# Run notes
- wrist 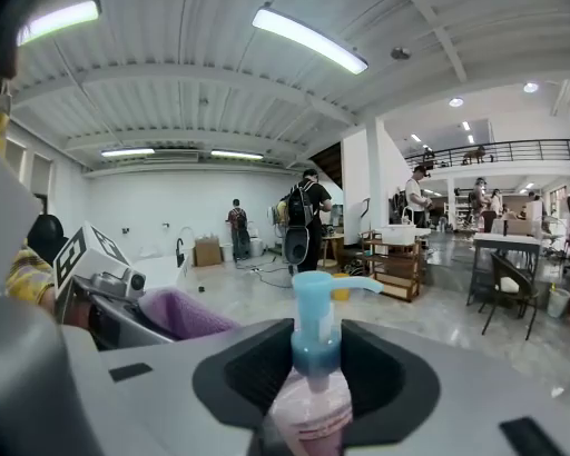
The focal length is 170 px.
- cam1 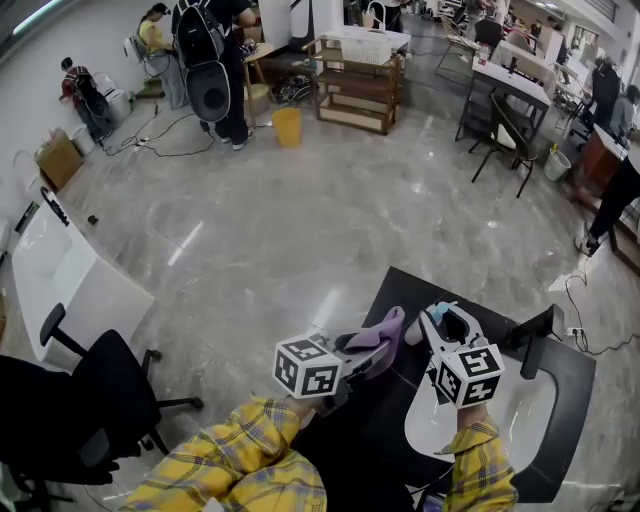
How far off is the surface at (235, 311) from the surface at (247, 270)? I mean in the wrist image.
1.62 m.

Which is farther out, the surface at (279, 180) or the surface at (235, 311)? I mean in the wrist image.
The surface at (279, 180).

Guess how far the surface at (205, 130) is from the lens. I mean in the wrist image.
3.17 m.

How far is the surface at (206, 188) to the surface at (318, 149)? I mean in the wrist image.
3.14 m.

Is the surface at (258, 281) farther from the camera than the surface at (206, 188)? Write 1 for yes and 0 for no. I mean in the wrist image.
0

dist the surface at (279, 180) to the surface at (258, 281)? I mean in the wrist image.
3.52 m.

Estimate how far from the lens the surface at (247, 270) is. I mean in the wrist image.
3.43 m.

